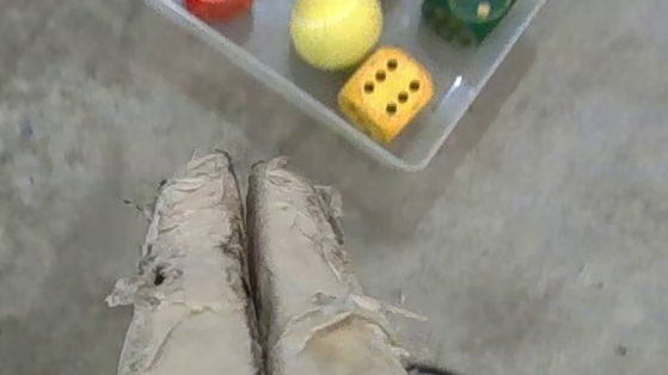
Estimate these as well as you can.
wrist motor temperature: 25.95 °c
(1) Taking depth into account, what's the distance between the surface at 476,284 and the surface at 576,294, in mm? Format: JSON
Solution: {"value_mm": 71}
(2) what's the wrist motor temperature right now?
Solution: the wrist motor is at 25.95 °c.
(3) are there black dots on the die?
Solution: yes, there are
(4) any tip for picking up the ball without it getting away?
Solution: close the fingers gently around its middle so it doesn't roll off.
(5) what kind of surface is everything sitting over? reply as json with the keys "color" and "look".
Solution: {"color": "grey", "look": "mottled, like concrete"}
